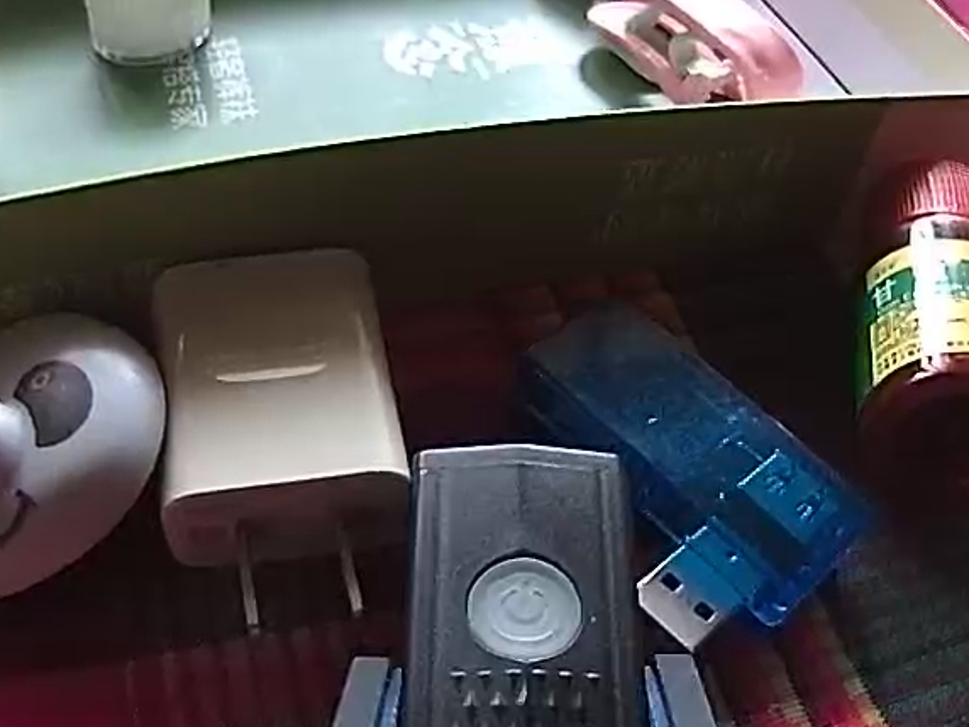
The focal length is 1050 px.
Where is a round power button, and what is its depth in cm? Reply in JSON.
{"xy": [524, 605], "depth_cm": 11.7}
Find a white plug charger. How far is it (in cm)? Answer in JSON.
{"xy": [276, 404], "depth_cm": 13.4}
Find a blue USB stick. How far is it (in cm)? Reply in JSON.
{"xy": [685, 455], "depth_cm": 14.5}
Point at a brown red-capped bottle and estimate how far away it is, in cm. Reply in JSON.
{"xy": [951, 334], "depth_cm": 14.3}
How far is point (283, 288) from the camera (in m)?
0.145
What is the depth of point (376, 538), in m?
0.139
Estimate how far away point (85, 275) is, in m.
0.141
